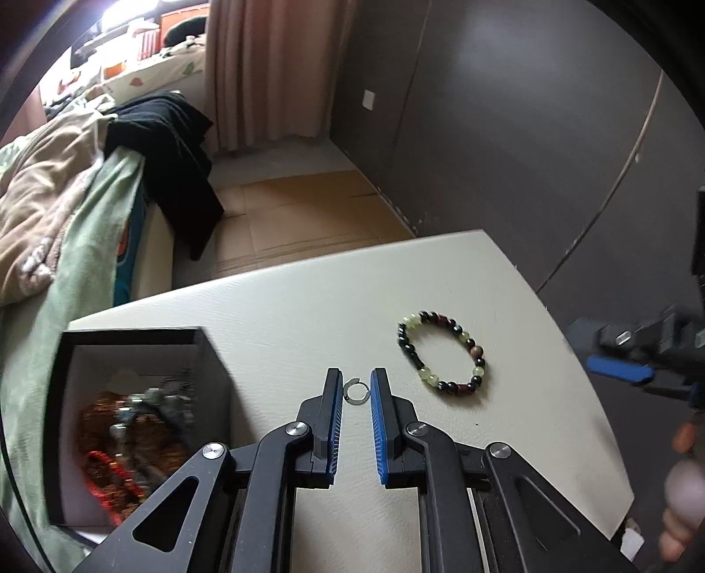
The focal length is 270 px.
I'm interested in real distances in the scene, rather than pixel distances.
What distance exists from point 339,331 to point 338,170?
1.186 metres

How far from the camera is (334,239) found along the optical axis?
0.881 metres

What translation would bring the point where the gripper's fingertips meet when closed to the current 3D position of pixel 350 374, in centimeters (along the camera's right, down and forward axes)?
(-0.2, 0.8, 3.6)

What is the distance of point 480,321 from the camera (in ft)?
0.668

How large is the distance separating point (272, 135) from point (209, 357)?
1479 millimetres

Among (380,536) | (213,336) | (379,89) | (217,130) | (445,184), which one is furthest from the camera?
(217,130)

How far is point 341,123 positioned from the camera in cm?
121.4

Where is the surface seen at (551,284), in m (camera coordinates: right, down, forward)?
(0.449, -0.051, 0.499)

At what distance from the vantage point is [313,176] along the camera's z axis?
1111 millimetres

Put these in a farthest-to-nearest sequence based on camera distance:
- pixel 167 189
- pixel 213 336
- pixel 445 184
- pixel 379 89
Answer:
pixel 379 89 → pixel 445 184 → pixel 167 189 → pixel 213 336

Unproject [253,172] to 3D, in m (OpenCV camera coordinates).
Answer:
(-0.470, -0.623, 1.090)

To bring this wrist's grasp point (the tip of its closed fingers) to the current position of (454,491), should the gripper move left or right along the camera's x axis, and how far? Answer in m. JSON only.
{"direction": "right", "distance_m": 0.023}

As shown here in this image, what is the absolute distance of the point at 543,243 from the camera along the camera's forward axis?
1.629ft

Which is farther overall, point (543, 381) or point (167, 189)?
point (167, 189)

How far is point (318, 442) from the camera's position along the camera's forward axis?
7.2cm

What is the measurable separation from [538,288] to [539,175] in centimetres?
26.6

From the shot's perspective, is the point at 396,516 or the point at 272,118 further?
the point at 272,118

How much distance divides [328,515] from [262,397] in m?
0.080

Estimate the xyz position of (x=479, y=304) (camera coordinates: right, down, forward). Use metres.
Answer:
(0.106, -0.002, 0.213)

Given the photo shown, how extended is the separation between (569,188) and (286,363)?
23.76 inches

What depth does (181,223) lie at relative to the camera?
64.6cm

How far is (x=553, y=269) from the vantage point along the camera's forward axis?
487 mm

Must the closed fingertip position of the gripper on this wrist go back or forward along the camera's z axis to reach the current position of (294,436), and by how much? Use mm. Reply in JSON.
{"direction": "back", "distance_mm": 58}

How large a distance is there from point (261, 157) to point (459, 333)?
1.388 m

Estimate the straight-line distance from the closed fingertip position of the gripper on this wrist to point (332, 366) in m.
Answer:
0.040

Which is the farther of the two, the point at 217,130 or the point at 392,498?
the point at 217,130

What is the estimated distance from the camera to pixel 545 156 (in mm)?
411
